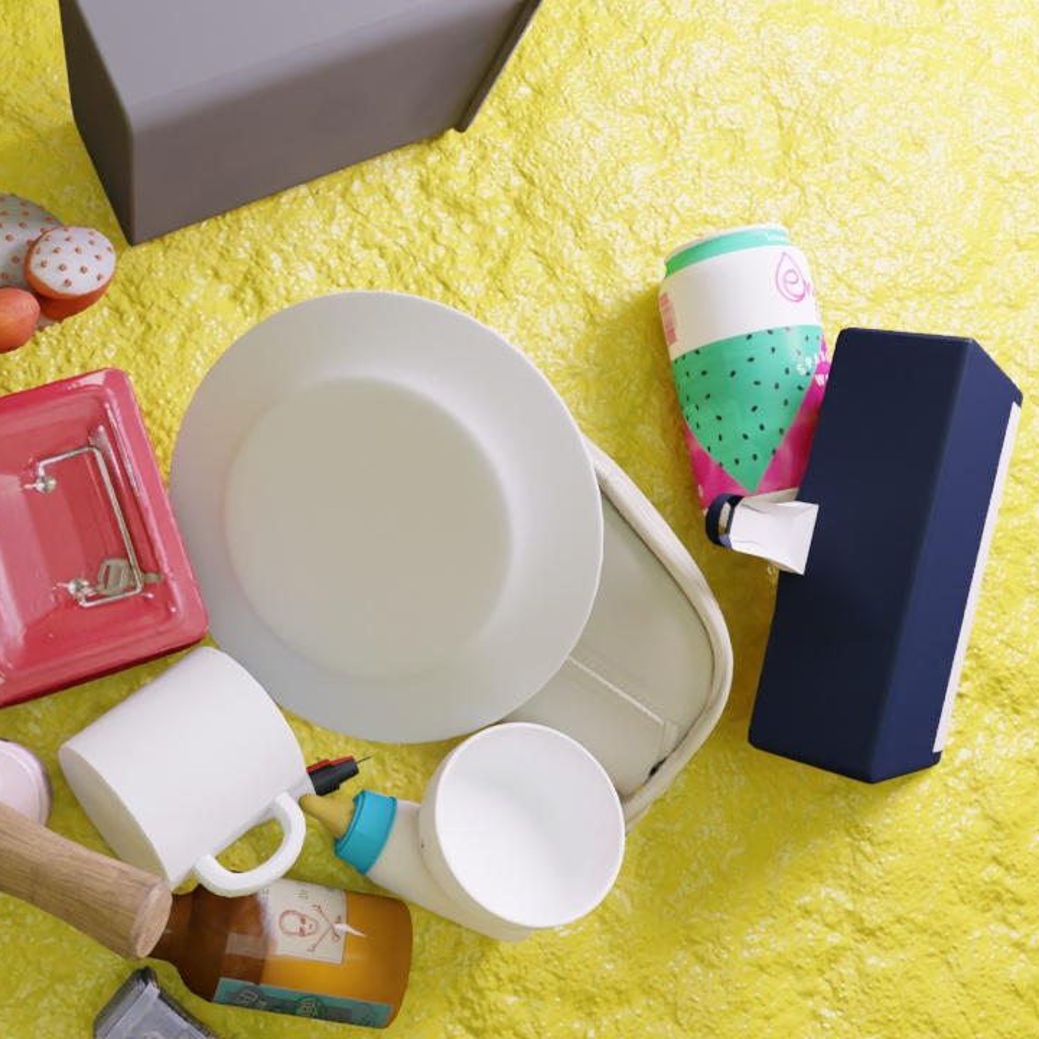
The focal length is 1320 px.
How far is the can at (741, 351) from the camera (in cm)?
78.2
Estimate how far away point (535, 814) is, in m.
0.663
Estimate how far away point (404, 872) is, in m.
0.702
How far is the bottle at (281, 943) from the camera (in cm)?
69.6
